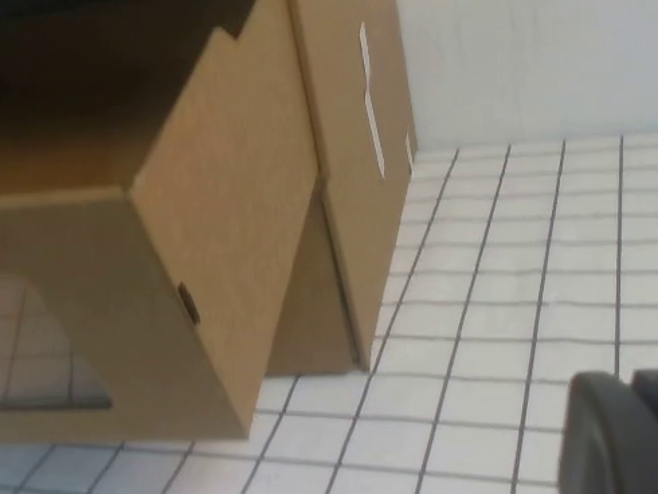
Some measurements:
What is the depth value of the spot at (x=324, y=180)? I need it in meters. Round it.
The depth is 0.45 meters.
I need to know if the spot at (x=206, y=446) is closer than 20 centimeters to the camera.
Nope
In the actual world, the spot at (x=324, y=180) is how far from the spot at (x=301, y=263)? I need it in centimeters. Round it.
Roughly 6 centimeters.
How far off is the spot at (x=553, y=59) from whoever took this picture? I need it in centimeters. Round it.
Maybe 72 centimeters.
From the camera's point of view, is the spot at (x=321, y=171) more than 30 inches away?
Nope
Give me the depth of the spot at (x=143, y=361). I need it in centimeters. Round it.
It's roughly 28 centimeters from the lens.
